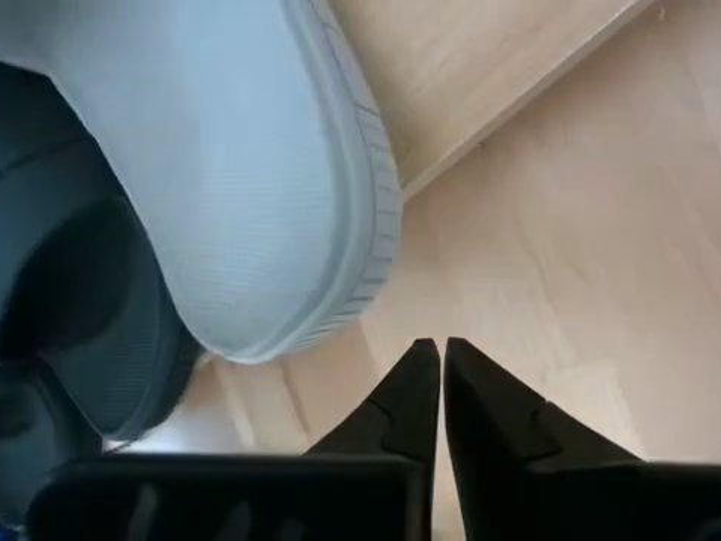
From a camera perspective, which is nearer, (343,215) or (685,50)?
(343,215)

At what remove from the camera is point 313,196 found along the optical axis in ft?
0.386

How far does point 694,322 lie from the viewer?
0.488 ft

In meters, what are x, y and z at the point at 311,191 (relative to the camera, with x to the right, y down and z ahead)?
(-0.011, -0.019, 0.118)

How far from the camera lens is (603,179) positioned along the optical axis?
0.511 feet

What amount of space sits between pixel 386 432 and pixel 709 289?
13.6 centimetres

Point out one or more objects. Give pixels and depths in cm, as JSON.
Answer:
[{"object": "light grey rubber slide", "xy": [236, 179], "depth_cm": 13.2}]

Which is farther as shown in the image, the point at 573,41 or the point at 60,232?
the point at 60,232

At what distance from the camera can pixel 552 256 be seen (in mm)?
168

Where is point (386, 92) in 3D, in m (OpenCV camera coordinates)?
(0.008, -0.053, 0.145)

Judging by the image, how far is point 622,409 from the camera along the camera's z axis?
16.4 centimetres

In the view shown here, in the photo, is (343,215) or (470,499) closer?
(470,499)

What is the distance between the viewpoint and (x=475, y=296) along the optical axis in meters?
0.185

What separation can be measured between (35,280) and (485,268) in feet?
0.503

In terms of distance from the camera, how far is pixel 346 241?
0.380ft

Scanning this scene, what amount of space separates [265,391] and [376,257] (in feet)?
0.503

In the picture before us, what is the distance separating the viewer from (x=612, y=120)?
0.499 feet

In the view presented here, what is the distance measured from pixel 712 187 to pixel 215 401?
9.63 inches
